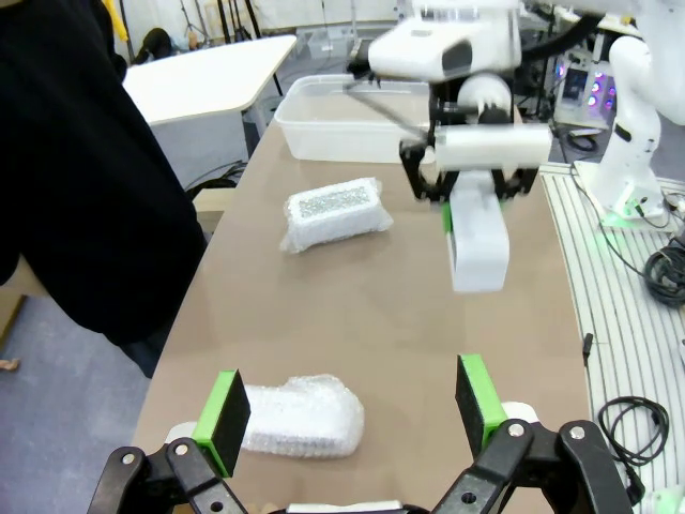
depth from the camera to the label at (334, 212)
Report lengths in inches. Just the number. 23.2
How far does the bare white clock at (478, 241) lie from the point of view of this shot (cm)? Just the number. 32.5
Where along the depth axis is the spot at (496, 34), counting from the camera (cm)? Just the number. 23.4
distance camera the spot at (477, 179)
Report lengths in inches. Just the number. 14.0
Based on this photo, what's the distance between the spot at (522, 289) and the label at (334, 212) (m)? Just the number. 0.307
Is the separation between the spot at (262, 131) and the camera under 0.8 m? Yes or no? No.
